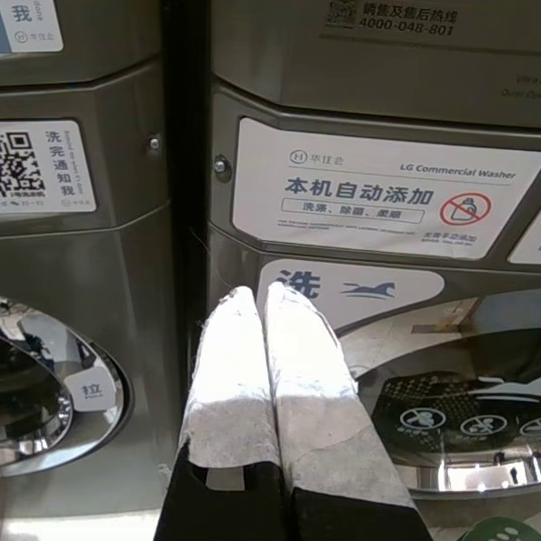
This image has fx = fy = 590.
[request] If I push the washer seen at (539,269) from its left side, will it move toward the centre or away from the centre of the photo?
[reply] away from the centre
[request] To approach the white tag seen at (337,192) from the side away from the washer seen at (539,269), do I come in from the left or right, in the camera view?
[reply] left
